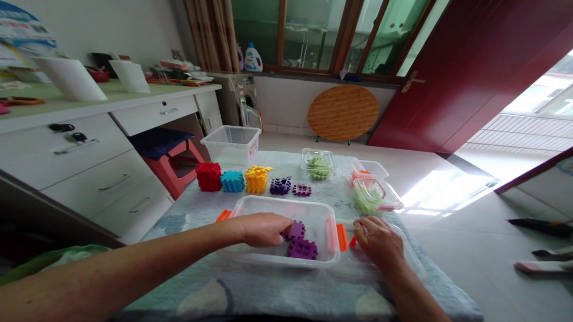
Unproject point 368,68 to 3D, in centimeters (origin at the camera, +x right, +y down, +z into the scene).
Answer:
(95.0, -141.0, 189.0)

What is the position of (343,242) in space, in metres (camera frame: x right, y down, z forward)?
(0.101, 0.194, 0.274)

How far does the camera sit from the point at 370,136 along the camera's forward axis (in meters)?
2.185

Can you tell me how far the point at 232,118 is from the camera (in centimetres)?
143.7

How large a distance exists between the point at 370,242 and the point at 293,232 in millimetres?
153

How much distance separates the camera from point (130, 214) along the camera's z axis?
713 mm

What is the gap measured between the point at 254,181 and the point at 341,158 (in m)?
0.451

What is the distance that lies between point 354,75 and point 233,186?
2.140 m

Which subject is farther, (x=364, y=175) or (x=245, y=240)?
(x=364, y=175)

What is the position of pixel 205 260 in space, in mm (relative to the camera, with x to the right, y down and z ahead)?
(-153, 250, 297)

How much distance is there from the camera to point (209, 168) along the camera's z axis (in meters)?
0.428

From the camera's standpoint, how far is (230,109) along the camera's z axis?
1381 millimetres

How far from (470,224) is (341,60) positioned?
232.2 cm

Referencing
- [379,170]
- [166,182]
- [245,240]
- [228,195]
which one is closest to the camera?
[245,240]

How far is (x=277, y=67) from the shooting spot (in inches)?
73.02

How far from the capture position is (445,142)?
2.270 m

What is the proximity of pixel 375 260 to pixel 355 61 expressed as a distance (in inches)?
130.60

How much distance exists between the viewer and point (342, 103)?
1805mm

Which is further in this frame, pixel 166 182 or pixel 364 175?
pixel 166 182

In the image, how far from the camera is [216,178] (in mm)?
445

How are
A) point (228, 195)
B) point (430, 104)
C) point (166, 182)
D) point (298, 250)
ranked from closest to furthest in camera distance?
point (298, 250), point (228, 195), point (166, 182), point (430, 104)

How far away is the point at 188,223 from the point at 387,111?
2295mm

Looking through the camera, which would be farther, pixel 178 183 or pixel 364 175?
pixel 178 183
